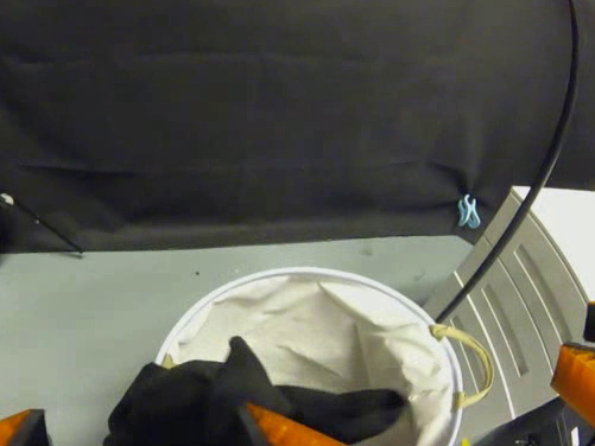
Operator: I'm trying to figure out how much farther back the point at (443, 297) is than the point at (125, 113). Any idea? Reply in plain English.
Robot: by 4.6 inches
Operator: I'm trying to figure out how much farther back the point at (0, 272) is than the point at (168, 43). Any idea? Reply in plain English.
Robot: by 5.8 inches
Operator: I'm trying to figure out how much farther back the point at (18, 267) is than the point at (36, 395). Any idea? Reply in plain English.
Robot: by 8.4 inches
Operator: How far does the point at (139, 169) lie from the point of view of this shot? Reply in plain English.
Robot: I'd say 30.9 inches.
